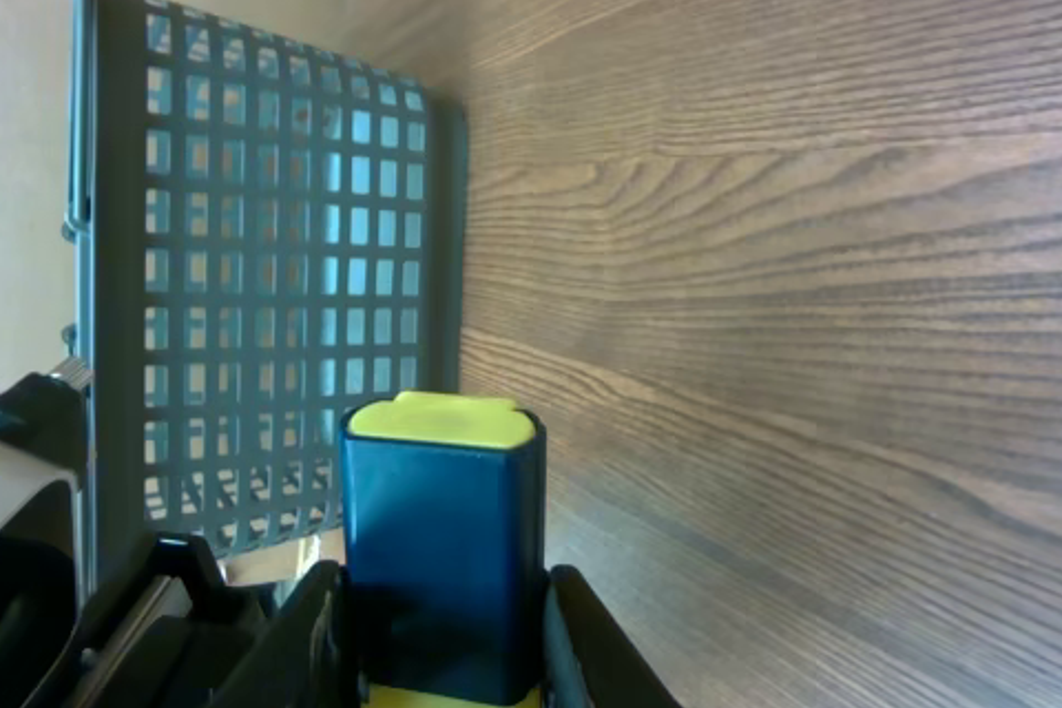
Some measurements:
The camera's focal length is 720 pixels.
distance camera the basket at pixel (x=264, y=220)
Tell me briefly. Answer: Looking through the camera, the basket at pixel (x=264, y=220) is about 478 mm away.
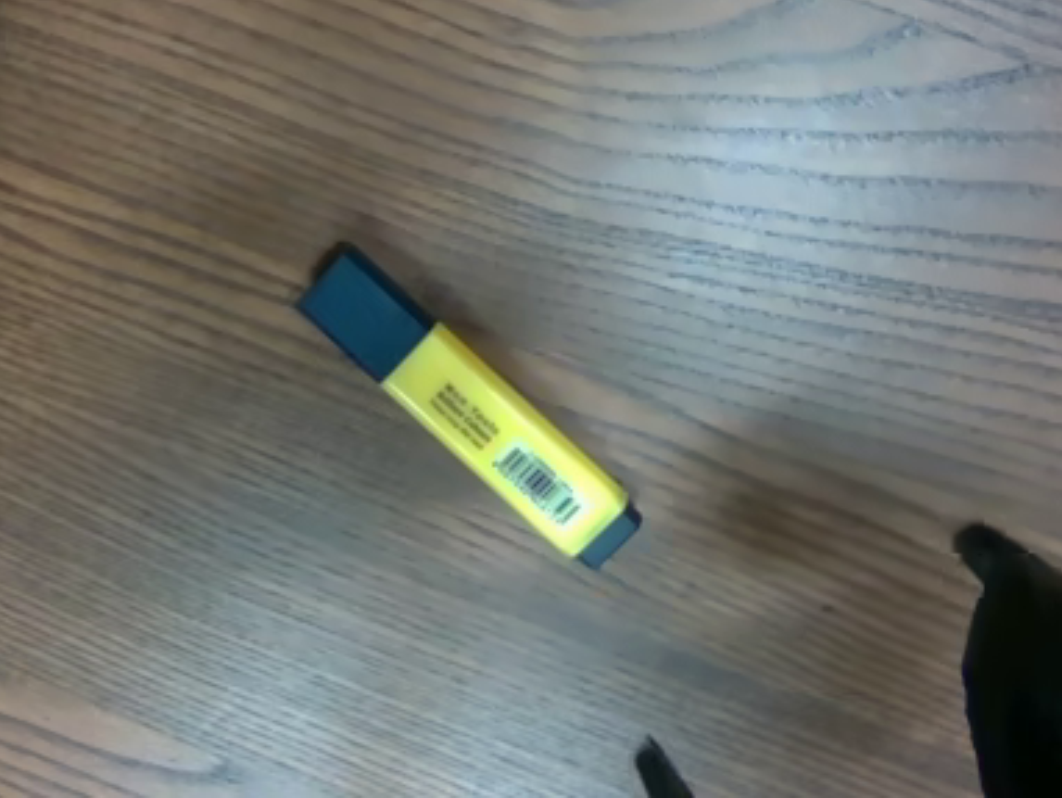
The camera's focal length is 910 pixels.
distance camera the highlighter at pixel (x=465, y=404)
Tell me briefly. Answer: Looking through the camera, the highlighter at pixel (x=465, y=404) is about 252 mm away.
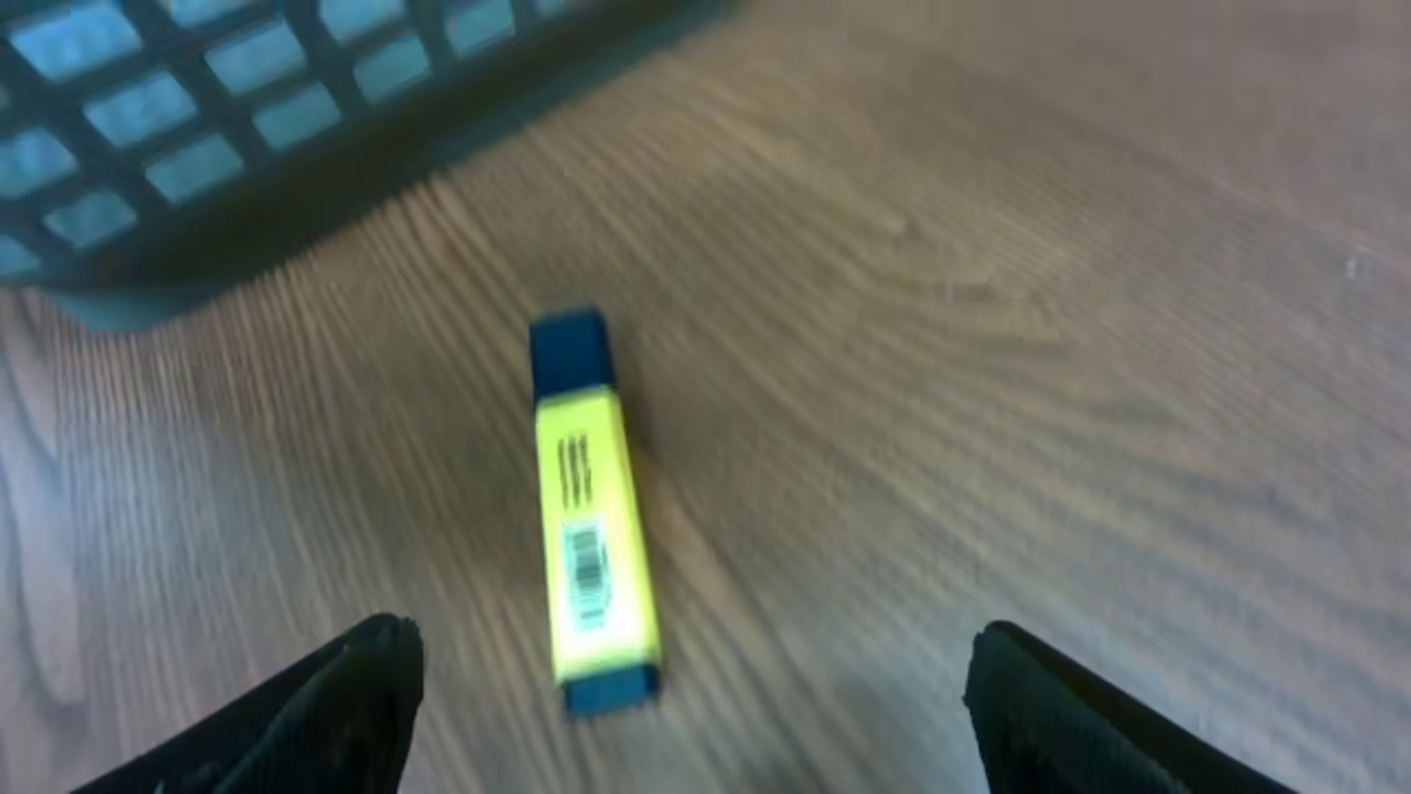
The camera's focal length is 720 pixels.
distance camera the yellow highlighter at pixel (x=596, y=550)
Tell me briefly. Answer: Looking through the camera, the yellow highlighter at pixel (x=596, y=550) is about 178 mm away.
